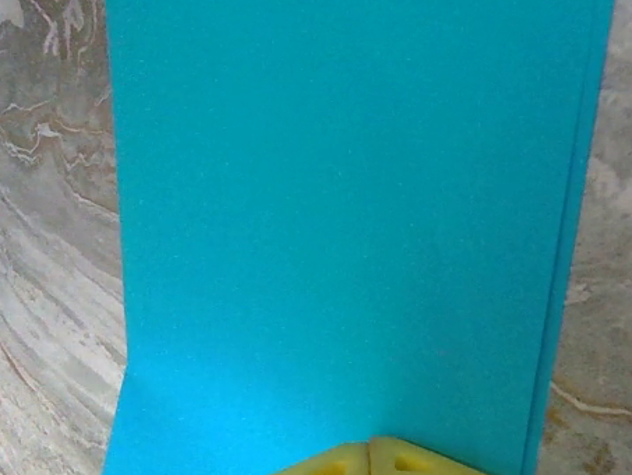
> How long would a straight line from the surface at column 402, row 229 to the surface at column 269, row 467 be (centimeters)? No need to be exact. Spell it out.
Six centimetres.
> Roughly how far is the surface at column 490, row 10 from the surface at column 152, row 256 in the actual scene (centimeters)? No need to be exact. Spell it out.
Nine centimetres.
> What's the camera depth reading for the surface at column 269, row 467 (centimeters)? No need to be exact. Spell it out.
Eleven centimetres.
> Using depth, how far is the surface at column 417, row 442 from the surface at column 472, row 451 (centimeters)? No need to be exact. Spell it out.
One centimetre.
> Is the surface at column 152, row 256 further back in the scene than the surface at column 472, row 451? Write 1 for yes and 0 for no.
1
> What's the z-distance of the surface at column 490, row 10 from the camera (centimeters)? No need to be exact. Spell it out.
Seven centimetres.
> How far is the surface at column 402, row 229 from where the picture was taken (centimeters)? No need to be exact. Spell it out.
Eight centimetres.
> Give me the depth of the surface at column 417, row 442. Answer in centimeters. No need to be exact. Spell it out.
Nine centimetres.
